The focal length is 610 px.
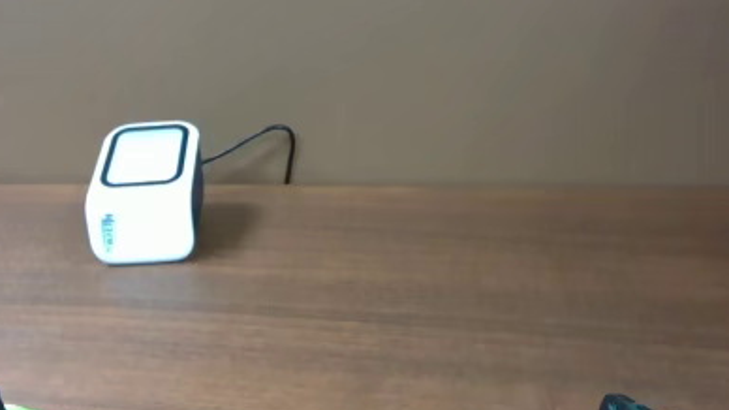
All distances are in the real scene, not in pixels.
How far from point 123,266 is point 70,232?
9.6 centimetres

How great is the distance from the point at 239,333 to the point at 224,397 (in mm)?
62

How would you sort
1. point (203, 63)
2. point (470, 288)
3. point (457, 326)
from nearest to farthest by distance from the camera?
point (457, 326) → point (470, 288) → point (203, 63)

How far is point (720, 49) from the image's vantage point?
55.6 cm

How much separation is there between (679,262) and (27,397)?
47.2 centimetres

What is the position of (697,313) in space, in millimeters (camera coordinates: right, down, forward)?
(222, 72, 433)

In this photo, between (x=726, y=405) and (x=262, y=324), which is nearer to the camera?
(x=726, y=405)

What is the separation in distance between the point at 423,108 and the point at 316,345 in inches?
11.12

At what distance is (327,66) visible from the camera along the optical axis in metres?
0.585

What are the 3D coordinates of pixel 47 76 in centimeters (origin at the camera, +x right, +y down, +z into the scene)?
(-33.5, -13.6, 61.0)

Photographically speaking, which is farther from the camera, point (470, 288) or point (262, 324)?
point (470, 288)

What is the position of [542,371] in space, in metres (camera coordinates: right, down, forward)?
(0.105, 0.100, 0.381)

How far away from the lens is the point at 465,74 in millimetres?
579

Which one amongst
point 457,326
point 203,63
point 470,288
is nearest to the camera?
point 457,326

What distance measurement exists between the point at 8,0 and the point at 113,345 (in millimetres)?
395

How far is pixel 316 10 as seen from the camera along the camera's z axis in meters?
0.561

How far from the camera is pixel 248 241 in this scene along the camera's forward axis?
1.742 ft

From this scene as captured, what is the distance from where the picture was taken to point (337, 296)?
454mm

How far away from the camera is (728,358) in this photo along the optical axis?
39.2 cm

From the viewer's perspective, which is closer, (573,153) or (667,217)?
(667,217)

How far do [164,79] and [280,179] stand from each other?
15.8 cm

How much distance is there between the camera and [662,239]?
52.3cm

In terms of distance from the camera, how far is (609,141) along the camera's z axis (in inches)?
23.64
